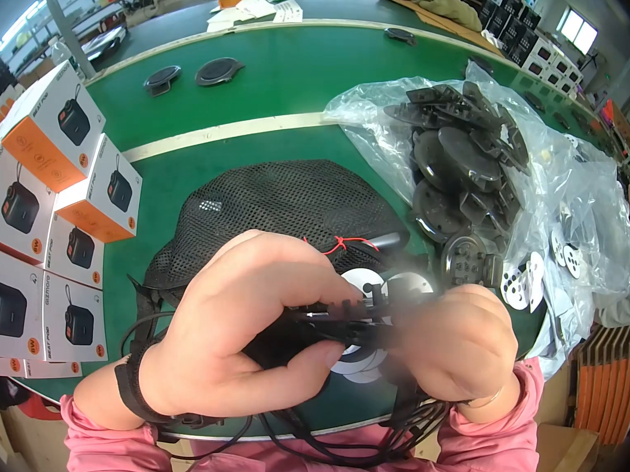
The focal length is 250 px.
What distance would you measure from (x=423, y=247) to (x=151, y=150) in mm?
426

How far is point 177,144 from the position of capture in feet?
1.09

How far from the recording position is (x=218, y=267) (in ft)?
0.32

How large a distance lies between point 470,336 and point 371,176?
26.3 cm

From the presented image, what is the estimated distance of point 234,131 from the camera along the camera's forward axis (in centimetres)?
34.3

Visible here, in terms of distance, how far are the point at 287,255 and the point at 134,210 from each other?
0.972ft

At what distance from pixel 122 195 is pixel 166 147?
118 millimetres

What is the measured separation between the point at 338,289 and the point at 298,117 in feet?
1.10

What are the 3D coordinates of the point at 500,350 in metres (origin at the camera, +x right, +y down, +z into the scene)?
(0.095, 0.057, 0.092)

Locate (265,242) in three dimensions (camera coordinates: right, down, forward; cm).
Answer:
(-2.0, 0.3, 10.2)

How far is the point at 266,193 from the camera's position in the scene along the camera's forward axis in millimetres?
244

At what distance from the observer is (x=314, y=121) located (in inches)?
14.05

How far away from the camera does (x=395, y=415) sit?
0.22 meters

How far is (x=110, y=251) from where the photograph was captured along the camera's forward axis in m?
0.27

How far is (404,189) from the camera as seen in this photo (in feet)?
1.04

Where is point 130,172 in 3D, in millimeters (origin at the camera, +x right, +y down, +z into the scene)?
(-254, -89, 273)

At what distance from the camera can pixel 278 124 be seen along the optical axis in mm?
351
